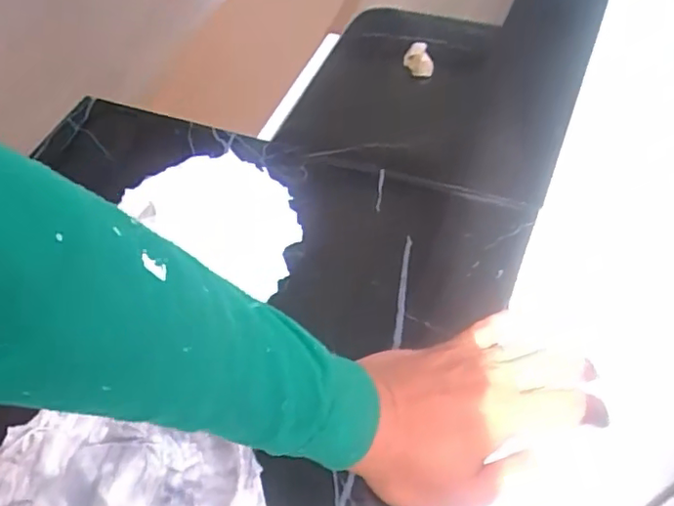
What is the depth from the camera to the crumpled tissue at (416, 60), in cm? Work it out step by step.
Opposite edges: (418, 41), (418, 77)
True size across the line of sight: about 5.0 cm
Size in the image = 77 - 41 = 36 px
Focal length: about 620 px
Depth = focal length * true size / size in the image = 620 * 5.0 / 36 = 86.1 cm
